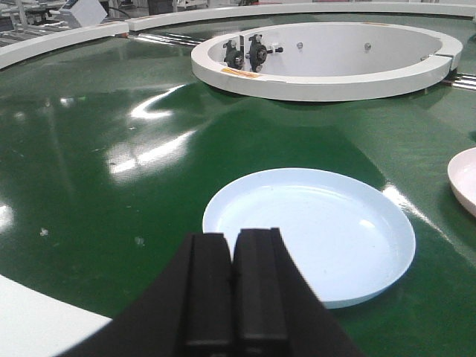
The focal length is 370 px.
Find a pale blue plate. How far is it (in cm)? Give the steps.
Pixel: (312, 234)
Edges: (234, 181), (401, 277)
Size in pixels = sqrt((401 - 234)**2 + (277 - 181)**2) = 193 px
Real size ~ 18.1 cm
Depth = focal length * real size / size in pixels = 370 * 18.1 / 193 = 34.7 cm
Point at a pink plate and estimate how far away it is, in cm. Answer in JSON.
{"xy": [465, 179], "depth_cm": 40.3}
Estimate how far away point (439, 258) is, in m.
0.313
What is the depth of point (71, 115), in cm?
65.2
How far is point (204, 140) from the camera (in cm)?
53.5
